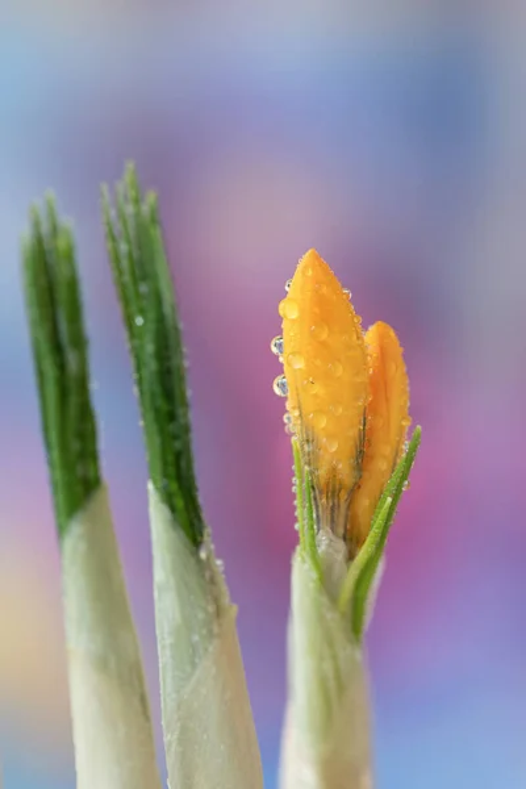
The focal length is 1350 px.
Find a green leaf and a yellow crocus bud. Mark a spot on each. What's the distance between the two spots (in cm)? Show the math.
Green leaf: pixel (155, 346), depth: about 10.8 cm
Yellow crocus bud: pixel (324, 384), depth: about 11.5 cm
Gap across the image: about 1.4 cm
Depth gap = 11.5 - 10.8 = 0.7 cm
Distance = sqrt(gap across the image^2 + depth gap^2) = sqrt(1.4^2 + 0.7^2) = 1.6 cm
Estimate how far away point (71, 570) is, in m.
0.110
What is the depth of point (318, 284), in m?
0.115
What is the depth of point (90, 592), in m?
0.110
